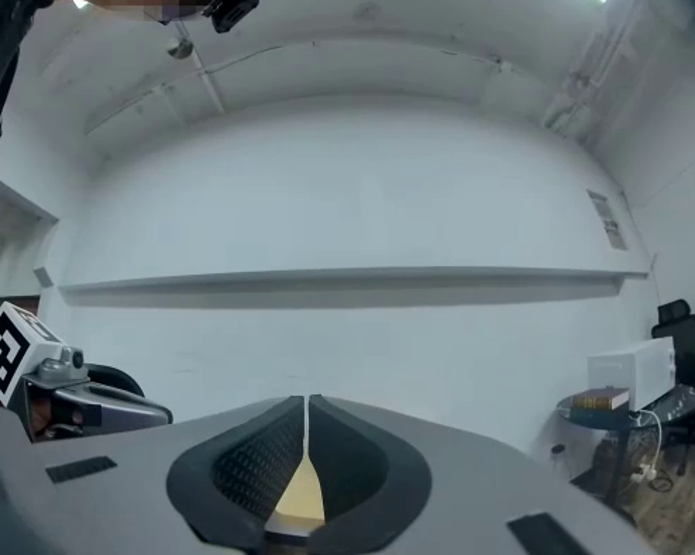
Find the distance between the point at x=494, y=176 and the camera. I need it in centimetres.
Roughly 123.4 cm
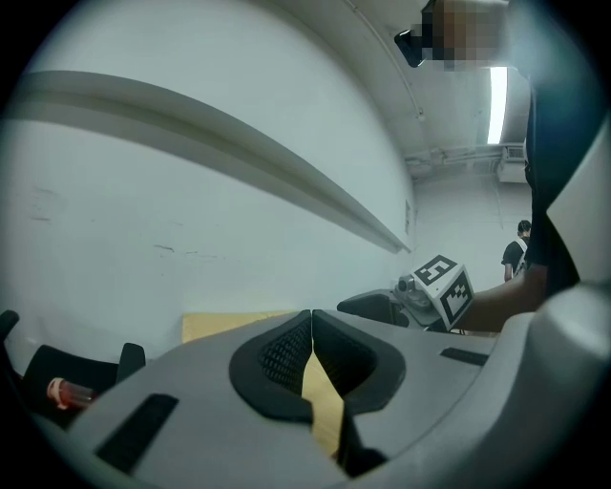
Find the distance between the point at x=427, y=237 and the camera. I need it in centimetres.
Roughly 237.1 cm
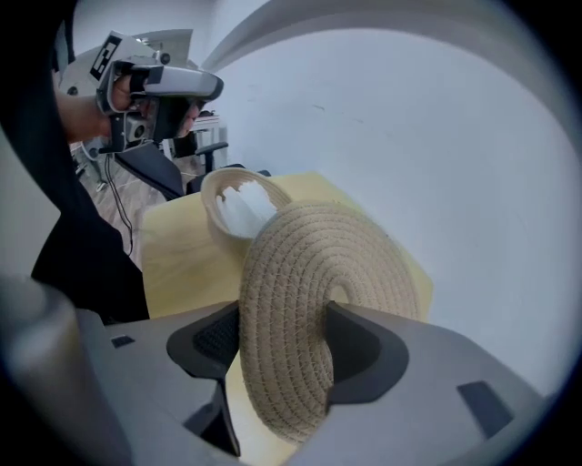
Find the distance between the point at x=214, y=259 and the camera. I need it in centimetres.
Roughly 22.7 cm
